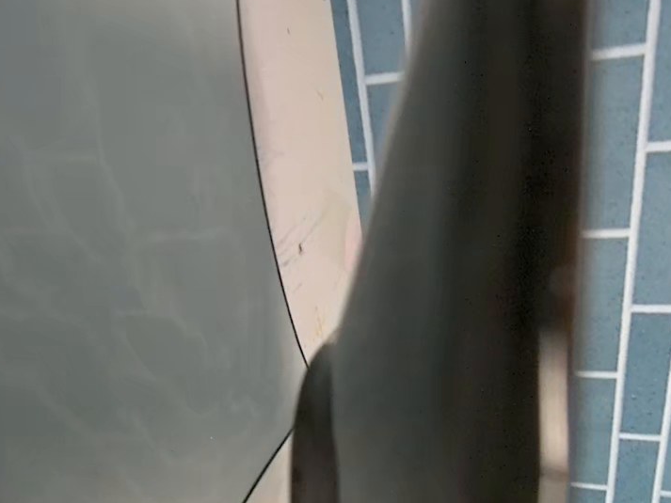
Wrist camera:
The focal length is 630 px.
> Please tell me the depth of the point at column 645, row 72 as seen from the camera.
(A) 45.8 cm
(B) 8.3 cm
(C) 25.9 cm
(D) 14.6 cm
A
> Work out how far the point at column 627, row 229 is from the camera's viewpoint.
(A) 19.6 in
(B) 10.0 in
A
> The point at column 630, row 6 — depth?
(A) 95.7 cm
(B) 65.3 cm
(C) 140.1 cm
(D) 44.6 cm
D
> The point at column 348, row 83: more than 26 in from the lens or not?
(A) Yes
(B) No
B
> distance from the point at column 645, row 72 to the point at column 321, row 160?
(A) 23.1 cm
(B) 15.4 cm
A
